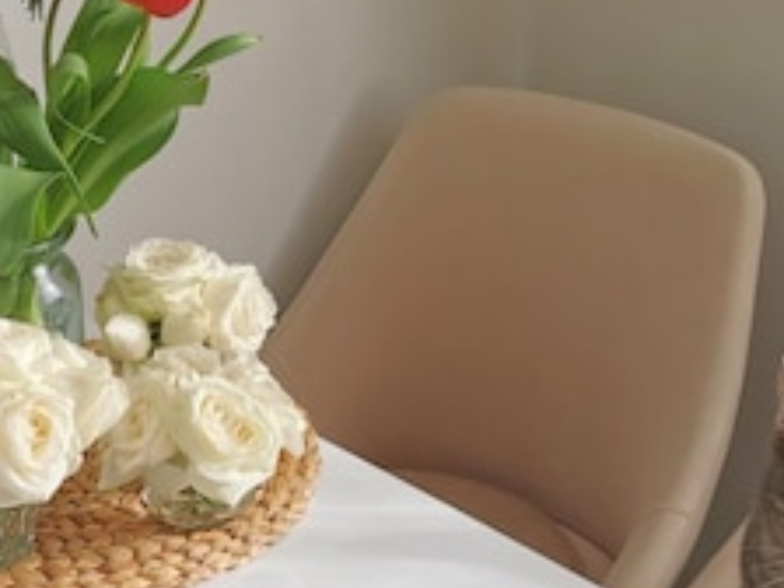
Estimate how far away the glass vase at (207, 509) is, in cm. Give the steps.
Edge pixels: (141, 493), (255, 497)
Real span: about 7.5 cm
Span in the image = sqrt((255 - 141)^2 + (497 - 493)^2) = 114 px
Focal length: about 1790 px
Depth = focal length * real span / span in the image = 1790 * 7.5 / 114 = 117.8 cm
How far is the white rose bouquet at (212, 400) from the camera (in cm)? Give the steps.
Edge pixels: (197, 244), (197, 526)
Real span: about 18.4 cm
Span in the image = 526 - 244 = 282 px
Depth = focal length * real span / span in the image = 1790 * 18.4 / 282 = 116.8 cm
